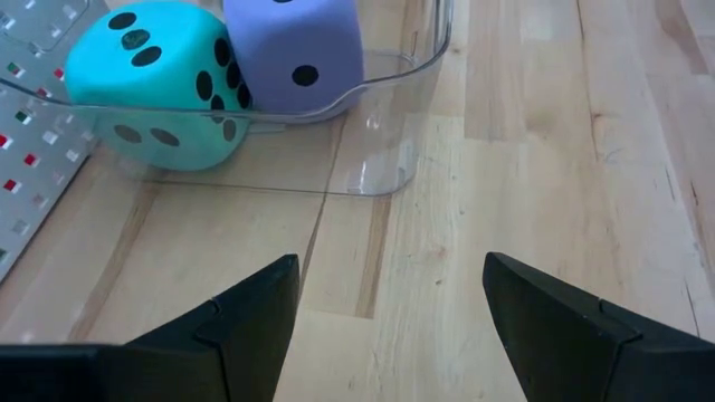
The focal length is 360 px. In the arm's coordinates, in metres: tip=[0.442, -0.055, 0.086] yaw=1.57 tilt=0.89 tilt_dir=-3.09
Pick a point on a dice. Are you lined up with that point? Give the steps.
Dice: pixel (296, 42)
Going straight down, the gripper lands at: (393, 334)
Gap right in the image: about -0.051 m
Gap up in the image: about 0.156 m
Image right, in the arm's axes = (cos(yaw), sin(yaw)) = (cos(1.57), sin(1.57)) = (0.001, 1.000)
Image up, in the arm's axes = (-sin(yaw), cos(yaw)) = (-1.000, 0.001)
Move = gap right * image right + gap up * image up = -0.051 * (0.001, 1.000) + 0.156 * (-1.000, 0.001) = (-0.156, -0.051) m
Goal = tip + move = (0.442, -0.055) + (-0.156, -0.051) = (0.286, -0.106) m
Distance to move = sqrt((-0.156)^2 + (-0.051)^2) = 0.164 m
Lined up (within 0.02 m)? 0.164 >= 0.02, so no
